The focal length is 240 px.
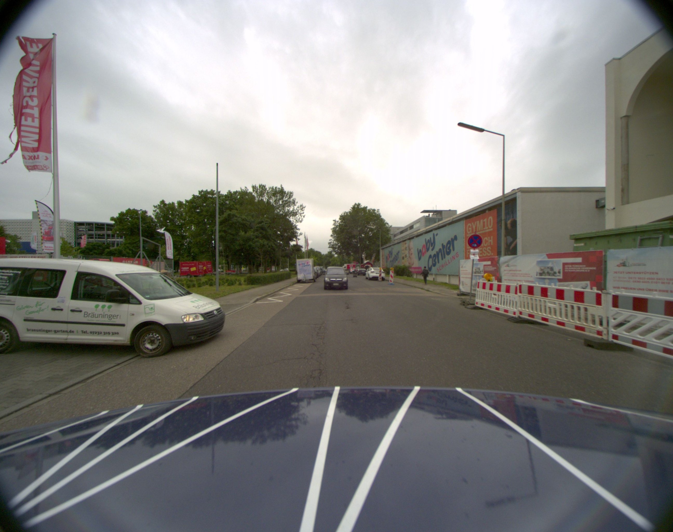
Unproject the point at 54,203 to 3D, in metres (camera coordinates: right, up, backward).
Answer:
(-12.33, 2.82, -10.28)

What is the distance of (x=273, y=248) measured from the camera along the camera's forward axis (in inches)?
1668

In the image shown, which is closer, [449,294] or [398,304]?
[398,304]

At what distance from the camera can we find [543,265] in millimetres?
7861

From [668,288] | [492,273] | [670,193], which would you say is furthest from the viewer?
[670,193]

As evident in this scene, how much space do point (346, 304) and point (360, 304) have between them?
2.48ft

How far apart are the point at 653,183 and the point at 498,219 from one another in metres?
8.82

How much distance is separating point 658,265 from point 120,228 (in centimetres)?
8828

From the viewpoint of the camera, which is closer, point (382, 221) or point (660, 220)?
point (660, 220)

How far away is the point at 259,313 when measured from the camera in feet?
30.0

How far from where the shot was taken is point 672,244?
6318 millimetres

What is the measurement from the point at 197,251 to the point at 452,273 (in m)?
60.4

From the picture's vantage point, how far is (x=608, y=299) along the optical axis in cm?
611

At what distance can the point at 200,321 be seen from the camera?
194 inches

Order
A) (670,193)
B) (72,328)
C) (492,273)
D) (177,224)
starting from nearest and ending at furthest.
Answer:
1. (72,328)
2. (492,273)
3. (670,193)
4. (177,224)

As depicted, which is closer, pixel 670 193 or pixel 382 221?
pixel 670 193

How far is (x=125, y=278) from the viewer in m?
4.98

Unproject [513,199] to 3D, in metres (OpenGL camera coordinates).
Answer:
(13.53, 5.33, -18.18)

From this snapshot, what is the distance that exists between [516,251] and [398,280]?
38.3 feet

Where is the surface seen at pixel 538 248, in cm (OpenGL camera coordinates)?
(1467, 149, -1730)

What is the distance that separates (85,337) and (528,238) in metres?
22.9

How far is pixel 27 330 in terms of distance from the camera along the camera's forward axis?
4259 mm

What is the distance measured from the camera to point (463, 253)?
25.8 meters
